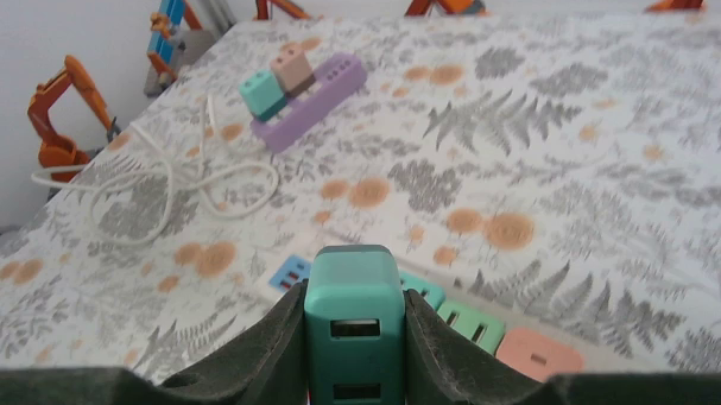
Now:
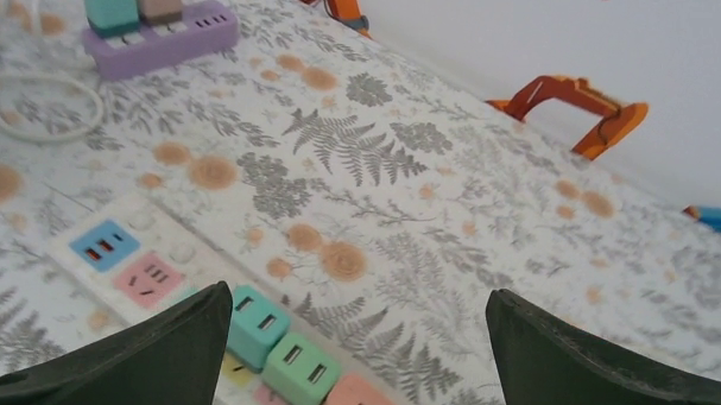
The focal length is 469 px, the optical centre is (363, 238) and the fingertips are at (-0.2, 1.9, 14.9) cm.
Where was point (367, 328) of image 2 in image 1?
[550, 289]
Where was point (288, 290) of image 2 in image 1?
[458, 274]
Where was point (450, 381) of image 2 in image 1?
[670, 325]
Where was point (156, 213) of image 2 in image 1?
[325, 238]
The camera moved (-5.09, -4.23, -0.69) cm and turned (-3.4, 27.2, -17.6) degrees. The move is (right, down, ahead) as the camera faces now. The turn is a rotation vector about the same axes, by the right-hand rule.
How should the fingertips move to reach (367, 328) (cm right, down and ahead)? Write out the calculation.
Match in image 1: (550, 289)
Lens distortion: small
Without the rotation = (550, 289) rotated by (3.4, -27.2, 17.6) degrees = (303, 276)
Shift in x = 303 − 367 = -64 px
Pixels from centre = 303 − 363 = -60 px
Depth = (focal length × move right − pixels from centre × move ahead) / shift = (469 × (-5.09) − (-60) × (-0.69)) / (-64) = (-2387.21 − 41.4) / (-64) = -2428.61 / (-64) = 37.9 cm
Right of the camera = (x − centre x) × depth / focal length = (367 − 363) × 37.9 / 469 = 0.3 cm
Down from the camera = (y − centre y) × depth / focal length = (328 − 238) × 37.9 / 469 = 7.3 cm
Offset = (right, down, depth) − fingertips = (0.3, 7.3, 37.9) − (-0.2, 1.9, 14.9) = (0.5, 5.4, 23.0) cm
Between the fingers? no
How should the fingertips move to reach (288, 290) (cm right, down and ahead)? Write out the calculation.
Match in image 1: (458, 274)
Lens distortion: small
Without the rotation = (458, 274) rotated by (3.4, -27.2, 17.6) degrees = (223, 239)
Shift in x = 223 − 288 = -65 px
Pixels from centre = 223 − 363 = -140 px
Depth = (focal length × move right − pixels from centre × move ahead) / shift = (469 × (-5.09) − (-140) × (-0.69)) / (-65) = (-2387.21 − 96.6) / (-65) = -2483.81 / (-65) = 38.2 cm
Right of the camera = (x − centre x) × depth / focal length = (288 − 363) × 38.2 / 469 = -6.1 cm
Down from the camera = (y − centre y) × depth / focal length = (290 − 238) × 38.2 / 469 = 4.2 cm
Offset = (right, down, depth) − fingertips = (-6.1, 4.2, 38.2) − (-0.2, 1.9, 14.9) = (-5.9, 2.3, 23.3) cm
Between the fingers? no
